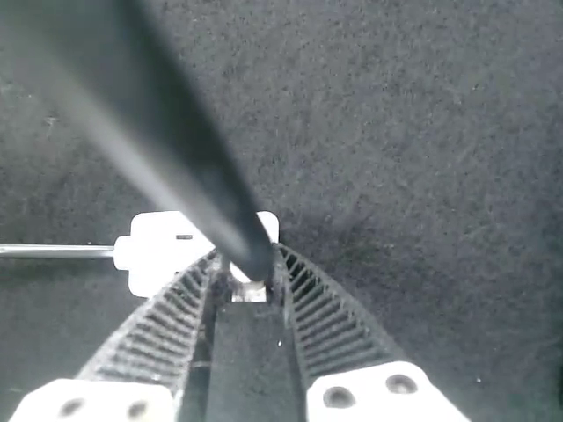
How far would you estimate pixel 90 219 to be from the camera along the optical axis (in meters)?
0.151

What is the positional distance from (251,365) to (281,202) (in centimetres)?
5.9

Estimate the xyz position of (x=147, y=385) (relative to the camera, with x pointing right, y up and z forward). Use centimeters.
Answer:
(-2.5, -3.4, 7.6)

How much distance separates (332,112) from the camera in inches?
5.70

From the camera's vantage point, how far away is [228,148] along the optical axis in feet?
0.473

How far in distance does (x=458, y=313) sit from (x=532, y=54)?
0.308ft

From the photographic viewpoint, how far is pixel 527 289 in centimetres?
13.6

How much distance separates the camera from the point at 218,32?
0.491 feet

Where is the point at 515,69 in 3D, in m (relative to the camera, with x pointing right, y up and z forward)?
(0.083, 0.047, 0.140)

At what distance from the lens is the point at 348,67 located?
0.145 m

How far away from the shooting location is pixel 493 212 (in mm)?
138

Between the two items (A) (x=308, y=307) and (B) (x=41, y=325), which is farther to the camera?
(B) (x=41, y=325)

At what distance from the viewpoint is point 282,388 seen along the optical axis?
0.467ft

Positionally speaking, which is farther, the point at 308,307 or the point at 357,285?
the point at 357,285

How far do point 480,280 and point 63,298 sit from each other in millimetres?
151

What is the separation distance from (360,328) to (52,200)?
0.408ft

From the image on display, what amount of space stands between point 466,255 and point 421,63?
0.069 metres

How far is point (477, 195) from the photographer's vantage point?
0.456 feet

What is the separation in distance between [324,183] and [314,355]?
7.0cm

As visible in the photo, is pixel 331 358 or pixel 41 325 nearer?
pixel 331 358

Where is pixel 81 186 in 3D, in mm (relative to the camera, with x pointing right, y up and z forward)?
(-74, 7, 152)
